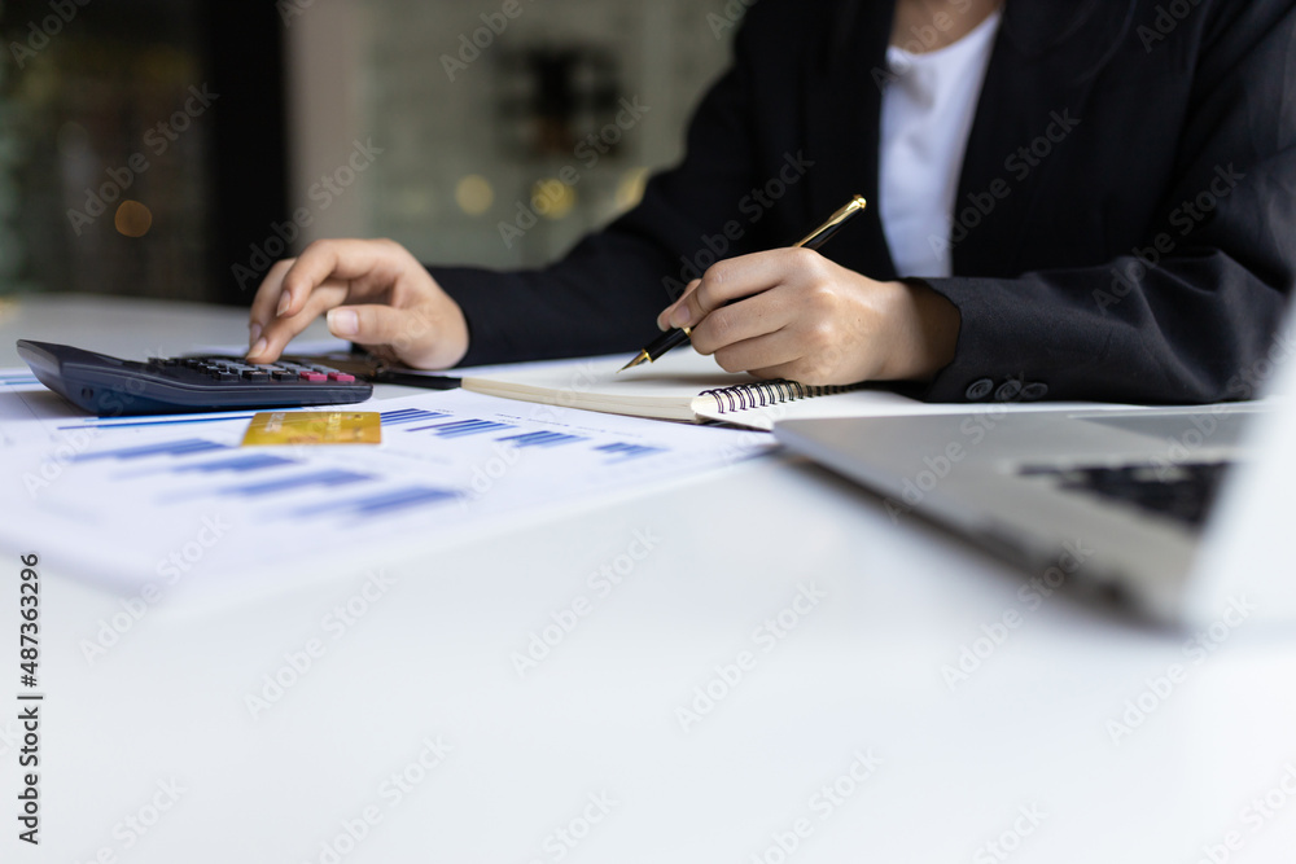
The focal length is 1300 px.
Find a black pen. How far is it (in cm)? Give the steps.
Pixel: (804, 242)
Edge pixels: (617, 369), (866, 201)
Apparent span = sqrt((866 - 617)^2 + (369 - 201)^2) = 300 px
Actual span: about 17.6 cm
Depth = focal length * actual span / apparent span = 1300 * 17.6 / 300 = 76.3 cm
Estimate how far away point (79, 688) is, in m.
0.420
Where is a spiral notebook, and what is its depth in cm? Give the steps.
Pixel: (684, 390)
Edge pixels: (467, 378), (929, 406)
Apparent span = sqrt((929 - 467)^2 + (406 - 378)^2) = 463 px
Actual span: about 25.5 cm
Depth = focal length * actual span / apparent span = 1300 * 25.5 / 463 = 71.6 cm
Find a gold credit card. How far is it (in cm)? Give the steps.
Pixel: (314, 428)
Edge pixels: (248, 429), (381, 426)
Apparent span = sqrt((381 - 248)^2 + (429 - 426)^2) = 133 px
Actual span: about 6.3 cm
Depth = focal length * actual span / apparent span = 1300 * 6.3 / 133 = 61.6 cm
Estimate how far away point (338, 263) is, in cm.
84.5
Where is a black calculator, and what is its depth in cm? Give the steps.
Pixel: (184, 381)
Edge pixels: (34, 373), (371, 391)
Apparent span = sqrt((371 - 34)^2 + (391 - 373)^2) = 337 px
Actual span: about 16.8 cm
Depth = focal length * actual span / apparent span = 1300 * 16.8 / 337 = 64.8 cm
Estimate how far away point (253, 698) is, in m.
0.408
